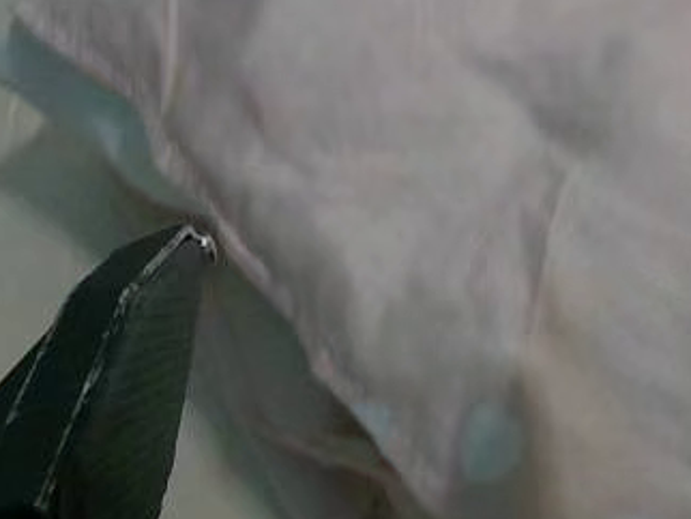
distance from the spot at pixel 265,414 to the spot at pixel 348,500 in m? No need to be exact. Return JSON.
Answer: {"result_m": 0.04}
the spot at pixel 380,187 further than 0.09 m from cam
Return JSON.
Answer: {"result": true}
Is it the case that the spot at pixel 488,406 is closer to the camera than the spot at pixel 260,264? Return JSON.
Answer: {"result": true}
Determine whether the spot at pixel 348,500 is located at a distance greater than 0.1 m from the camera. Return JSON.
Answer: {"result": true}
the depth at the spot at pixel 565,174 in m? No need to be exact. Return JSON.
Answer: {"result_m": 0.18}
Depth of the spot at pixel 567,35 from the viewer in m? No need to be exact. Return JSON.
Answer: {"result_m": 0.19}
How far are the spot at pixel 567,35 and the spot at pixel 260,264 from each other in m? No need to be exact. Return JSON.
Answer: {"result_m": 0.09}
